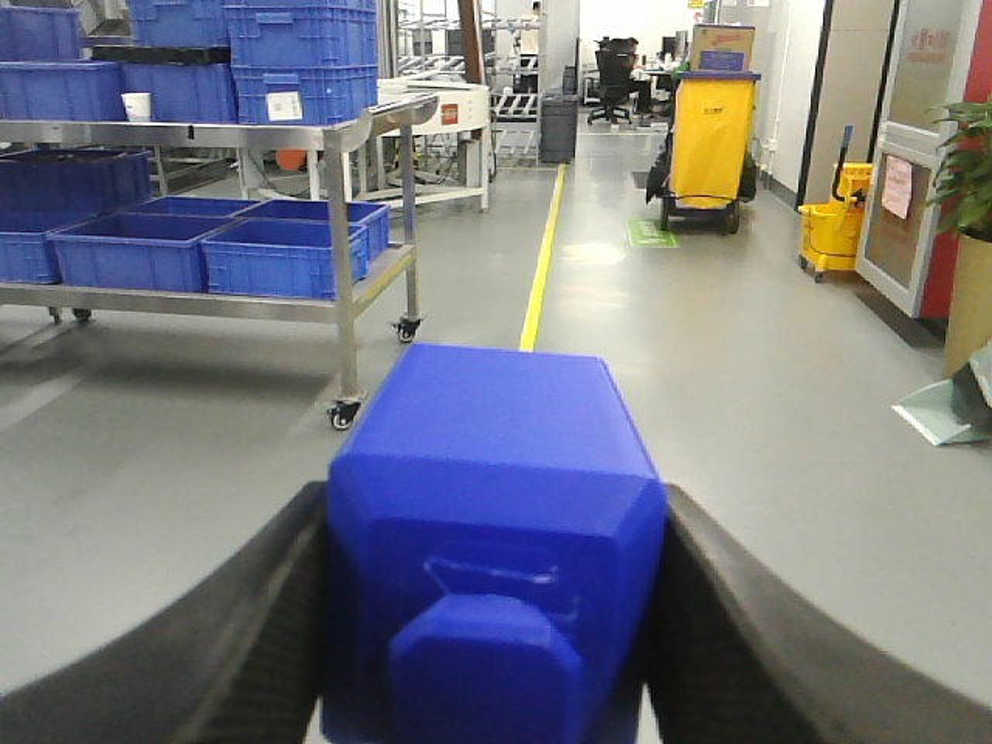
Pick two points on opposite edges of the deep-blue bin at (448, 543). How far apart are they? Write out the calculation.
Actual size ~ 4.3 cm
Edges: (331, 541), (658, 547)
Size in the image = sqrt((658 - 331)**2 + (547 - 541)**2) = 327 px
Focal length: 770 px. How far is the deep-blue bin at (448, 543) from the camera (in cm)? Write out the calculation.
Distance = focal length * actual size / size in the image = 770 * 4.3 / 327 = 10.1 cm
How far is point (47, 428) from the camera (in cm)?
229.2
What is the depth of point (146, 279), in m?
2.29
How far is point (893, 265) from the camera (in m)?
3.18
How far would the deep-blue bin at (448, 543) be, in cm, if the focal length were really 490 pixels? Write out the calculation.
Distance = focal length * actual size / size in the image = 490 * 4.3 / 327 = 6.4 cm
